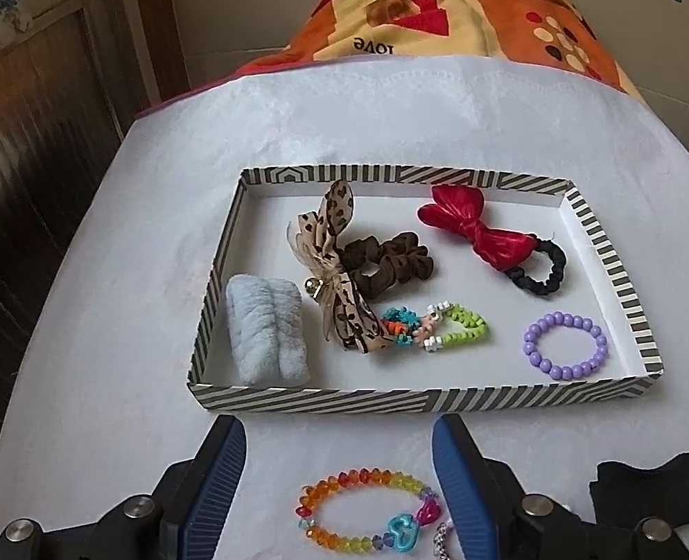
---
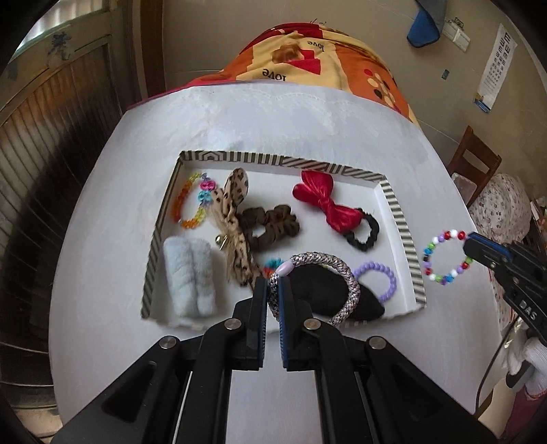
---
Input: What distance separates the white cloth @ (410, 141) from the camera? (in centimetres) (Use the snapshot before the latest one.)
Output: 43.4 centimeters, roughly.
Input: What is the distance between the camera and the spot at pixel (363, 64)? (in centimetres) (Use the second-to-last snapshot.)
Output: 47.8 centimeters from the camera.
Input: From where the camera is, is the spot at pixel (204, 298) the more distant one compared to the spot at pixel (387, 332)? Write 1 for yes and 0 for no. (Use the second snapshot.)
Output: 0
